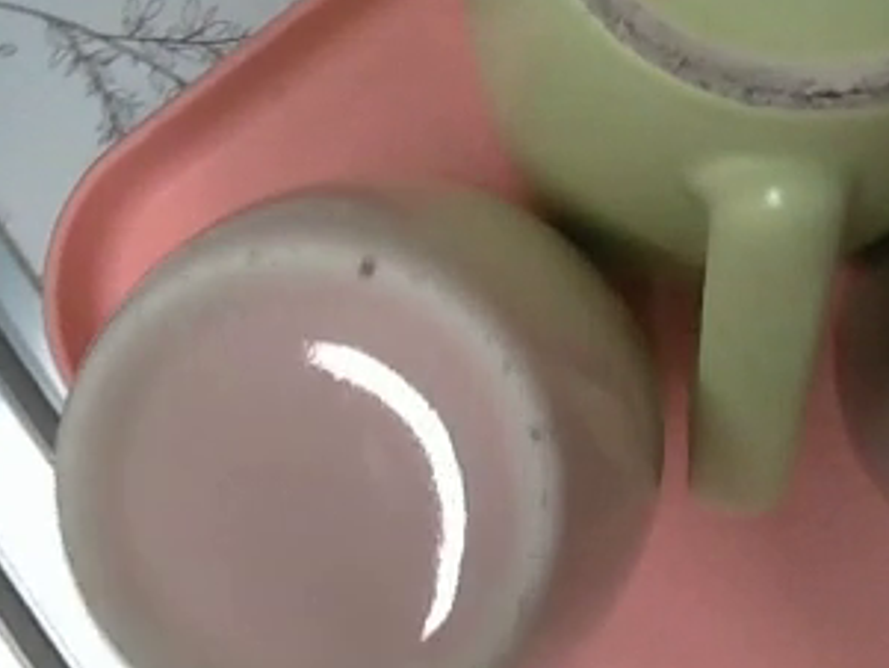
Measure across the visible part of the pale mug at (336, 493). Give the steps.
True size ≈ 6.3 cm
Endpoints: (74, 383), (605, 607)
Apparent size = √((605 - 74)² + (607 - 383)²) = 576 px
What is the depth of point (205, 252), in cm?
11.7
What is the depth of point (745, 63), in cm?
10.7
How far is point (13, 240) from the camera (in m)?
0.23
